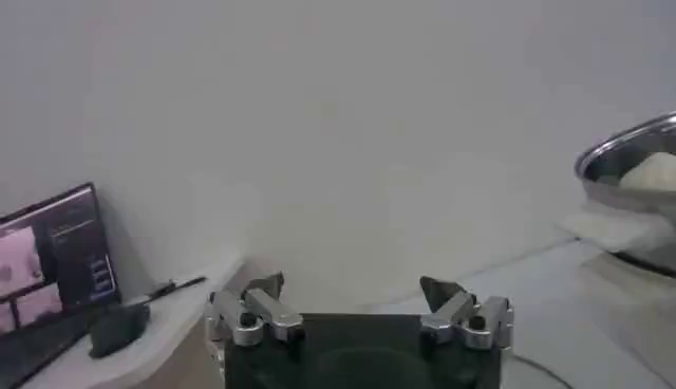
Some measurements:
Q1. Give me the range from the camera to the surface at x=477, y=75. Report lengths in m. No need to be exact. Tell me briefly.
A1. In camera coordinates, the surface at x=477, y=75 has a depth of 0.60 metres.

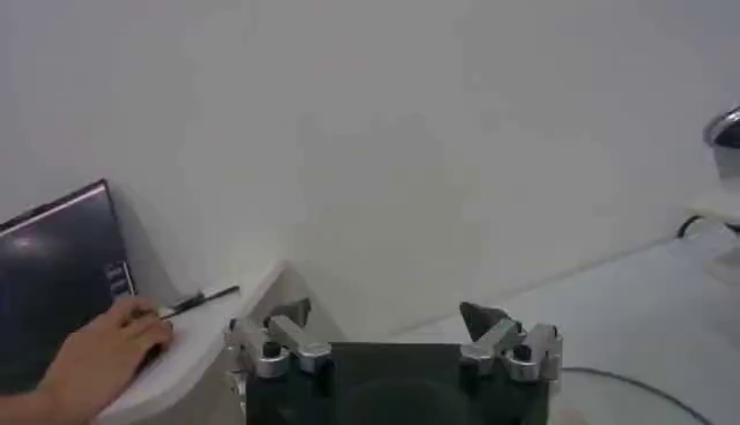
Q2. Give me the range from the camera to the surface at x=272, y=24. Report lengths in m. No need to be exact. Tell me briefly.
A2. In camera coordinates, the surface at x=272, y=24 has a depth of 0.58 metres.

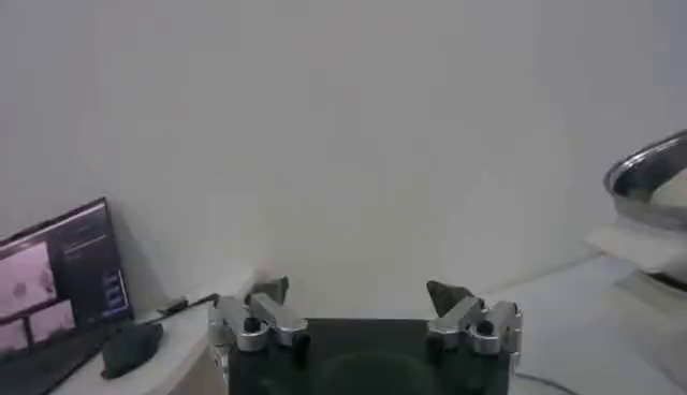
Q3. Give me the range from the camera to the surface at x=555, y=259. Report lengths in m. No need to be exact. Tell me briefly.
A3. In camera coordinates, the surface at x=555, y=259 has a depth of 0.64 metres.

